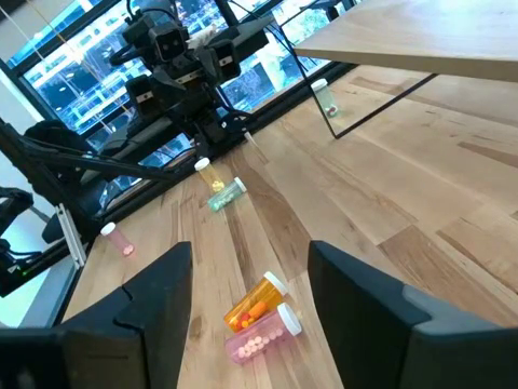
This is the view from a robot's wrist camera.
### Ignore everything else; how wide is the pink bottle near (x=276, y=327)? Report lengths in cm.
About 2.4 centimetres

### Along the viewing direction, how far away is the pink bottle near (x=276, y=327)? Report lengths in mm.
About 303 millimetres

